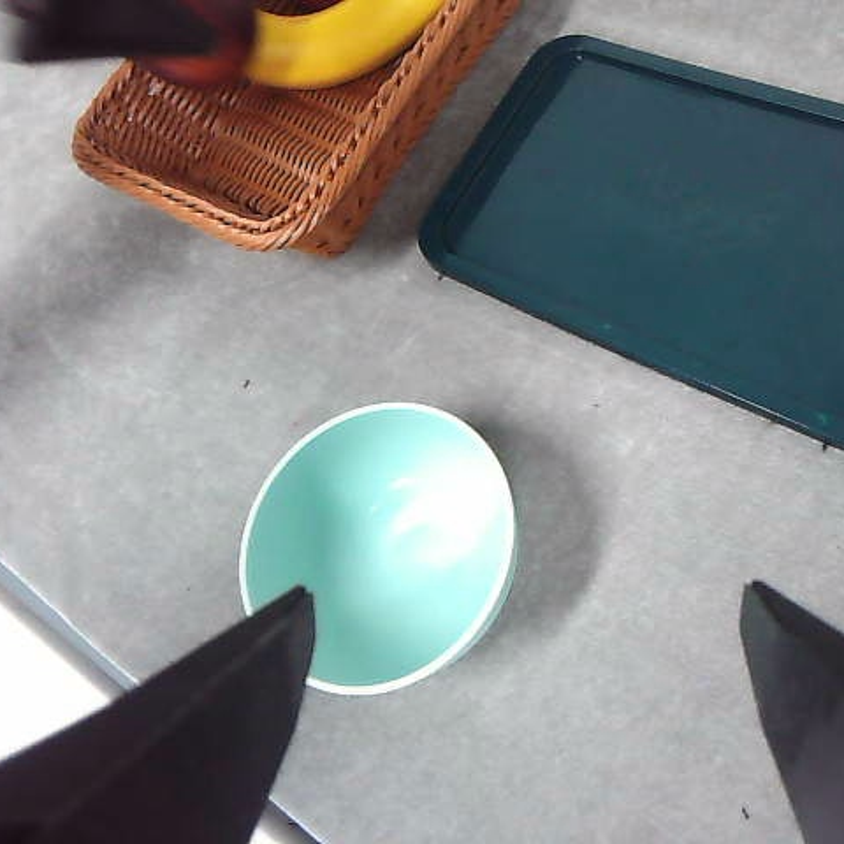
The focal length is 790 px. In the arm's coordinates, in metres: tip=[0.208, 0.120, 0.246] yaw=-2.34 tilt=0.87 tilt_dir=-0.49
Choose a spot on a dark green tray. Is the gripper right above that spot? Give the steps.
Dark green tray: at (725, 229)
Going straight down, the gripper lands at: (696, 732)
Error right in the image ≈ 0.035 m
Error up in the image ≈ 0.229 m
Image right, in the arm's axes = (cos(yaw), sin(yaw)) = (cos(-2.34), sin(-2.34)) = (-0.696, -0.718)
Image up, in the arm's axes = (-sin(yaw), cos(yaw)) = (0.718, -0.696)
Move = error right × image right + error up × image up = 0.035 × (-0.696, -0.718) + 0.229 × (0.718, -0.696) = (0.140, -0.185) m
Target = tip + move = (0.208, 0.120) + (0.140, -0.185) = (0.348, -0.065) m
Length of the move = √(0.140² + (-0.185)²) = 0.232 m
Lined up (within 0.02 m)? 0.232 ≥ 0.02, so no
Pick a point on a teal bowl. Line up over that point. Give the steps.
Teal bowl: at (380, 545)
Going straight down, the gripper lands at: (696, 732)
Error right in the image ≈ -0.141 m
Error up in the image ≈ 0.085 m
Image right, in the arm's axes = (cos(yaw), sin(yaw)) = (cos(-2.34), sin(-2.34)) = (-0.696, -0.718)
Image up, in the arm's axes = (-sin(yaw), cos(yaw)) = (0.718, -0.696)
Move = error right × image right + error up × image up = -0.141 × (-0.696, -0.718) + 0.085 × (0.718, -0.696) = (0.159, 0.042) m
Target = tip + move = (0.208, 0.120) + (0.159, 0.042) = (0.367, 0.162) m
Length of the move = √(0.159² + 0.042²) = 0.164 m
Lined up already (within 0.02 m)? 0.164 ≥ 0.02, so no
